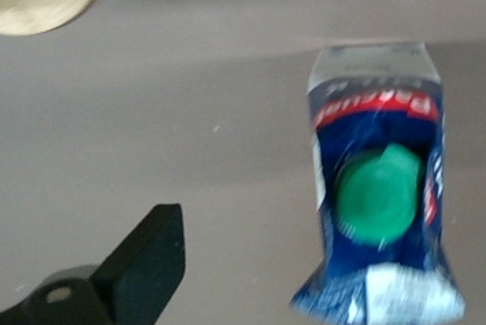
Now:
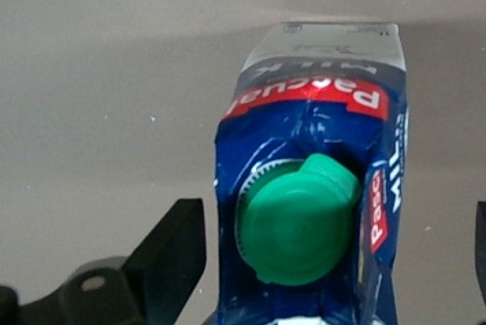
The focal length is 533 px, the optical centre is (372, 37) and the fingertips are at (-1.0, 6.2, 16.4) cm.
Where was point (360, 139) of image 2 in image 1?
[419, 136]
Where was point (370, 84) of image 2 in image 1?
[421, 95]
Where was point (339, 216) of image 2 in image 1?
[409, 192]
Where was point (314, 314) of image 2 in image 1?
[394, 261]
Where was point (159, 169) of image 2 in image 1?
[220, 172]
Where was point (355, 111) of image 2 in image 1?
[413, 117]
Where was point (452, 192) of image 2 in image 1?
[474, 189]
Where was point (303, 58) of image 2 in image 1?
[360, 77]
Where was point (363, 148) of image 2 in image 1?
[422, 143]
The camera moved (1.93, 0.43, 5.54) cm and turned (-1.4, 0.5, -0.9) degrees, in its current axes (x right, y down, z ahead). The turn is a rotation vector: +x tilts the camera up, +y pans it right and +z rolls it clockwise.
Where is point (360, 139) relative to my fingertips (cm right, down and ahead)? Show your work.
Same point in image 1: (419, 136)
Lens distortion: small
Corrected for the turn = (419, 136) rotated by (1.4, -0.5, 0.9) degrees = (413, 123)
Parallax in x = 413 - 360 = 53 px
Pixels from centre = 413 - 372 = 41 px
Depth = (focal length · move right - pixels from centre · move ahead) / parallax = (533 · 1.93 - 41 · 5.54) / 53 = (1028.69 - 227.14) / 53 = 801.55 / 53 = 15.1 cm
Right of the camera = (x - centre x) · depth / focal length = (360 - 372) · 15.1 / 533 = -0.3 cm
Down from the camera = (y - centre y) · depth / focal length = (139 - 37) · 15.1 / 533 = 2.9 cm
Offset = (right, down, depth) - fingertips = (-0.3, 2.9, 15.1) - (-1.0, 6.2, 16.4) = (0.7, -3.3, -1.3) cm
Would closing now pinch that exact spot? no
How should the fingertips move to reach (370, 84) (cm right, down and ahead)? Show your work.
Same point in image 1: (421, 95)
Lens distortion: small
Corrected for the turn = (421, 95) rotated by (1.4, -0.5, 0.9) degrees = (415, 83)
Parallax in x = 415 - 370 = 45 px
Pixels from centre = 415 - 372 = 43 px
Depth = (focal length · move right - pixels from centre · move ahead) / parallax = (533 · 1.93 - 43 · 5.54) / 45 = (1028.69 - 238.22) / 45 = 790.47 / 45 = 17.6 cm
Right of the camera = (x - centre x) · depth / focal length = (370 - 372) · 17.6 / 533 = -0.1 cm
Down from the camera = (y - centre y) · depth / focal length = (84 - 37) · 17.6 / 533 = 1.6 cm
Offset = (right, down, depth) - fingertips = (-0.1, 1.6, 17.6) - (-1.0, 6.2, 16.4) = (0.9, -4.6, 1.2) cm
Would closing now pinch that exact spot? no
